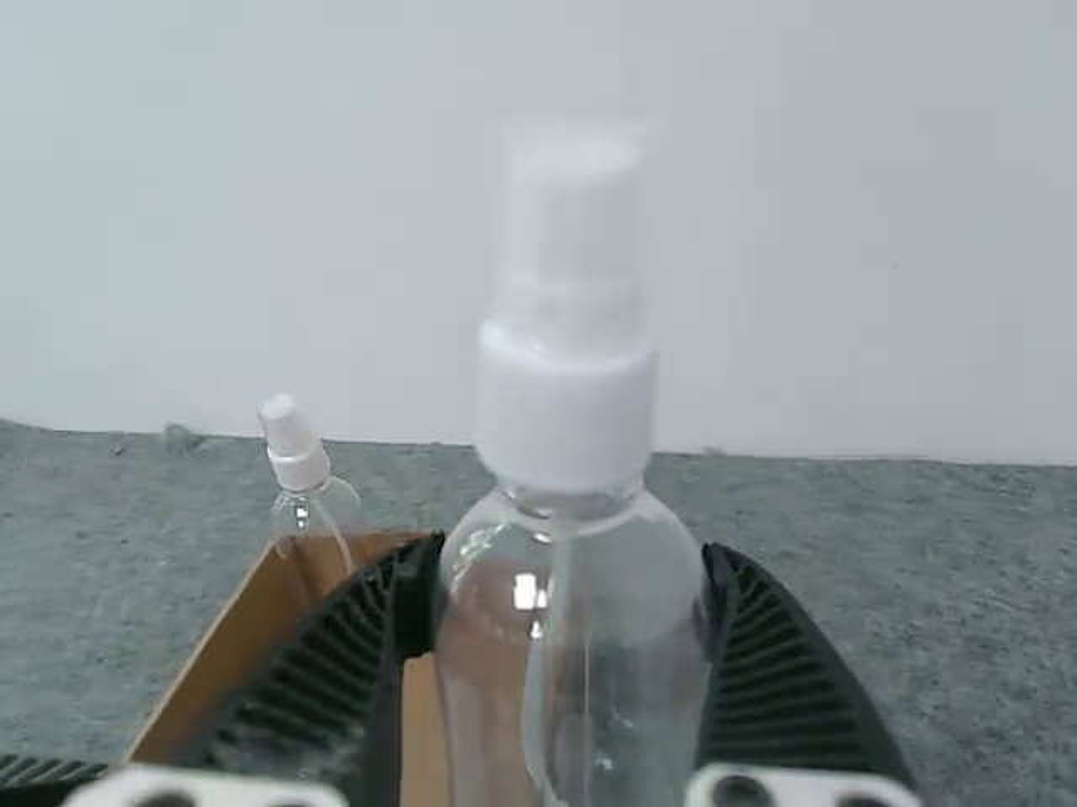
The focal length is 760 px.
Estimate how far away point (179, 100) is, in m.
0.459
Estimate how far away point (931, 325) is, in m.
0.426
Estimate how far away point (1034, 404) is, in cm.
43.5
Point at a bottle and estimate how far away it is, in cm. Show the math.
Pixel: (315, 508)
Opposite edges: (273, 505), (359, 497)
Size in the image = √((359 - 273)² + (505 - 497)²) = 86 px
Real size ≈ 3.7 cm
Depth = focal length · real size / size in the image = 760 · 3.7 / 86 = 32.7 cm
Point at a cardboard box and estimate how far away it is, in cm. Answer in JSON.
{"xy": [259, 614], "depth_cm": 35.9}
